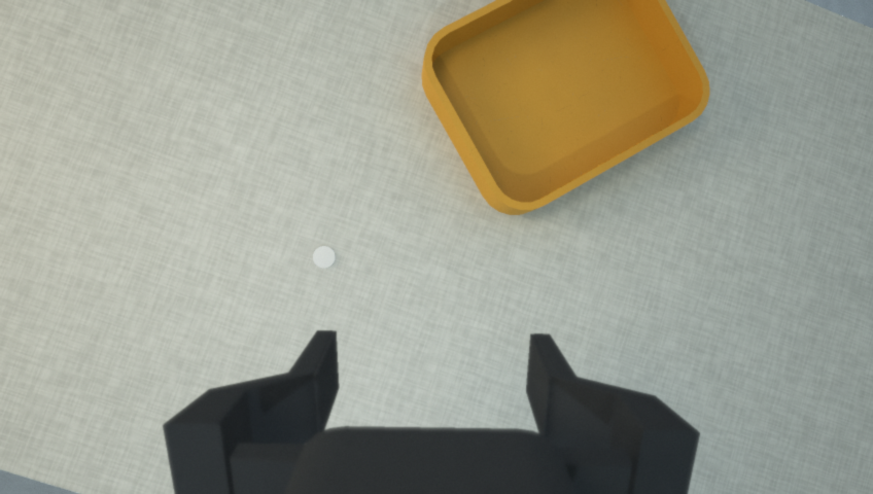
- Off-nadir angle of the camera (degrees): 6
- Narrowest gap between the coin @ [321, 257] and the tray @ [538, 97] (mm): 149
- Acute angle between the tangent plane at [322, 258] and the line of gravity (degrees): 90
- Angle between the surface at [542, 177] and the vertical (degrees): 90
